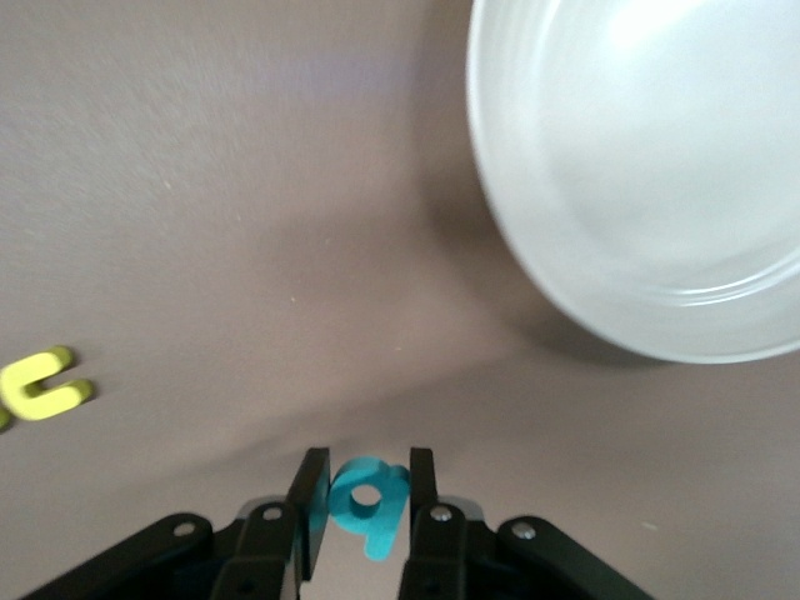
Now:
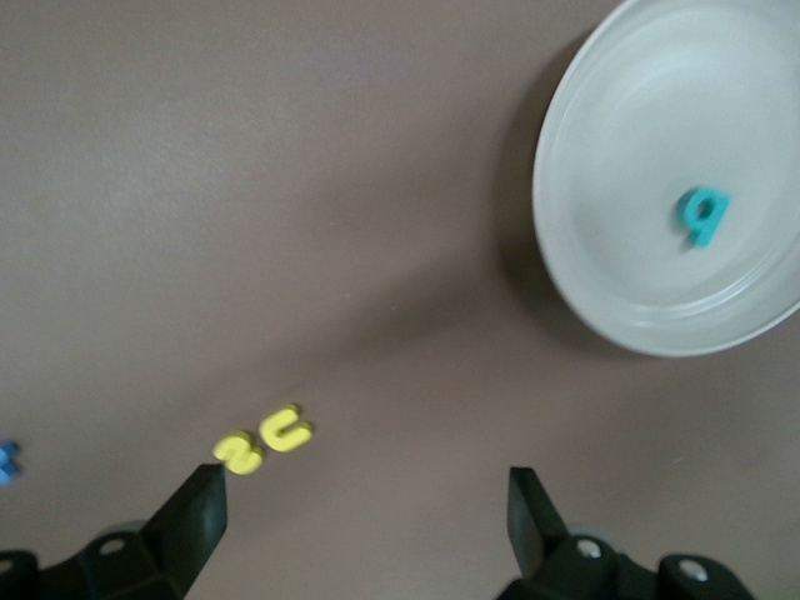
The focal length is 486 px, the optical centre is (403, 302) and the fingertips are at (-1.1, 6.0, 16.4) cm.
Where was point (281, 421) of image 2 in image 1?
[34, 374]
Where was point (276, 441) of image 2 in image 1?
[24, 403]
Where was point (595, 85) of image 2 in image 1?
out of view
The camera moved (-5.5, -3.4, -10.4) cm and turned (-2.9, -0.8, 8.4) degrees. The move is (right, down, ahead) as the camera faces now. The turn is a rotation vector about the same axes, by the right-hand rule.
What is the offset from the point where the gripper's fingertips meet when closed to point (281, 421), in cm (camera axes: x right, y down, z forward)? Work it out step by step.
Same point in image 1: (34, 374)
Lens distortion: small
With the camera's turn undone = (34, 374) rotated by (2.9, 0.8, -8.4) degrees = (60, 400)
Parallax in x = 60 - 281 = -221 px
Pixels from centre = 60 - 403 = -343 px
Depth = (focal length * move right - pixels from centre * move ahead) / parallax = (486 * (-5.5) - (-343) * (-10.4)) / (-221) = (-2673 - 3567.2) / (-221) = -6240.2 / (-221) = 28.2 cm
Right of the camera = (x - centre x) * depth / focal length = (281 - 403) * 28.2 / 486 = -7.1 cm
Down from the camera = (y - centre y) * depth / focal length = (421 - 302) * 28.2 / 486 = 6.9 cm
Offset = (right, down, depth) - fingertips = (-7.1, 6.9, 28.2) - (-1.1, 6.0, 16.4) = (-6.0, 0.9, 11.8) cm
Between the fingers? no
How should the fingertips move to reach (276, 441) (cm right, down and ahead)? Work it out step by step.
Same point in image 1: (24, 403)
Lens distortion: small
With the camera's turn undone = (24, 403) rotated by (2.9, 0.8, -8.4) degrees = (56, 429)
Parallax in x = 56 - 276 = -220 px
Pixels from centre = 56 - 403 = -347 px
Depth = (focal length * move right - pixels from centre * move ahead) / parallax = (486 * (-5.5) - (-347) * (-10.4)) / (-220) = (-2673 - 3608.8) / (-220) = -6281.8 / (-220) = 28.6 cm
Right of the camera ≈ -7.5 cm
Down from the camera ≈ 8.3 cm
Offset = (right, down, depth) - fingertips = (-7.5, 8.3, 28.6) - (-1.1, 6.0, 16.4) = (-6.4, 2.3, 12.2) cm
Between the fingers? no
